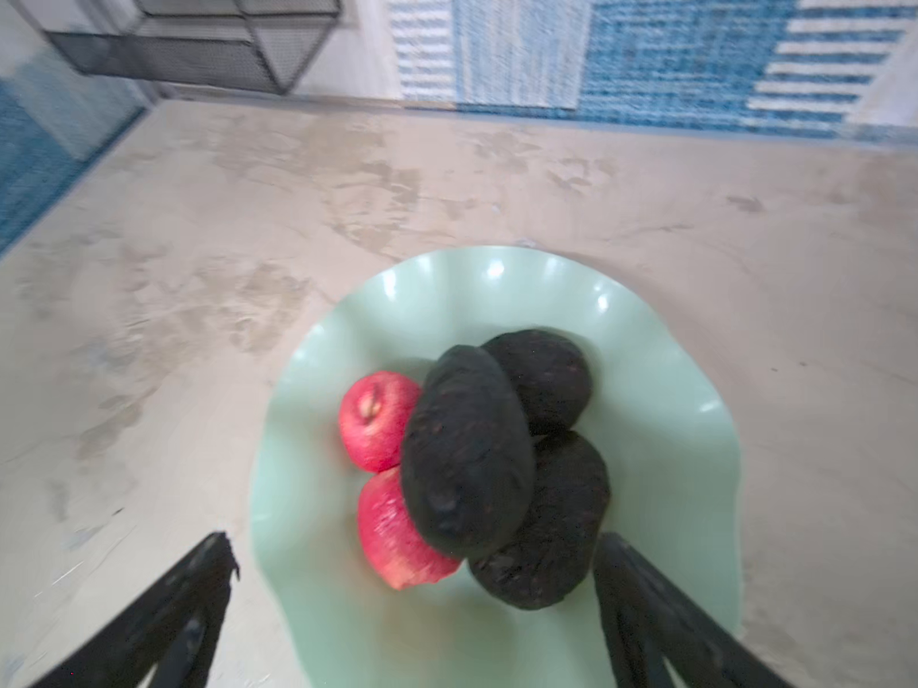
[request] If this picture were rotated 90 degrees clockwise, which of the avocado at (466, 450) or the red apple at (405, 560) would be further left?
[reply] The red apple
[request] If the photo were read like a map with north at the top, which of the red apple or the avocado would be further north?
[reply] The avocado
